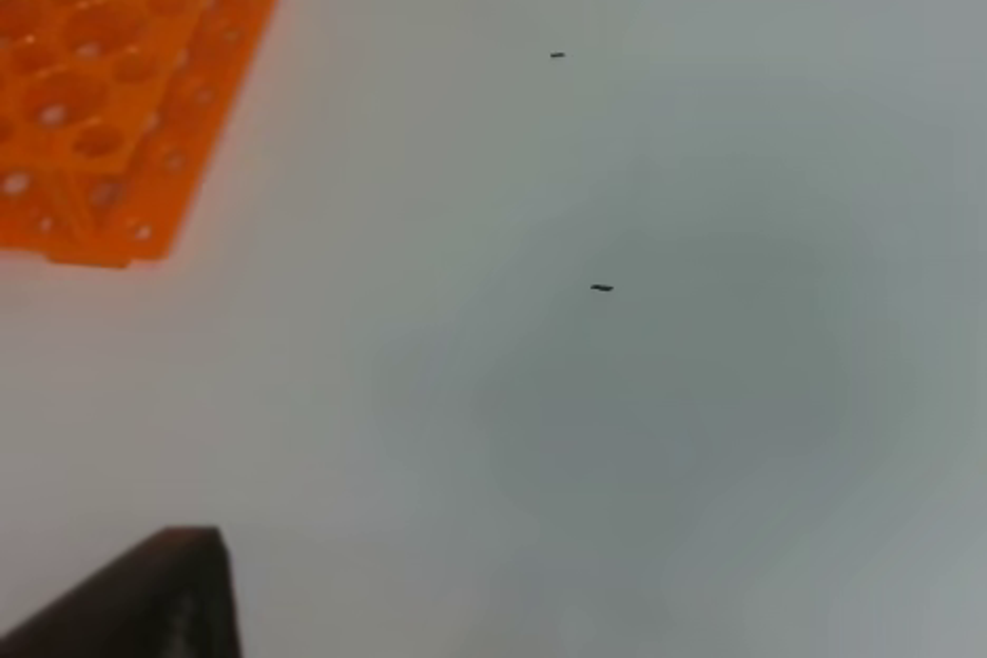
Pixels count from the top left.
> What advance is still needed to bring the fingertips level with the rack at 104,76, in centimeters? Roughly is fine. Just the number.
31
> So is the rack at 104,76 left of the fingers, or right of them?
left
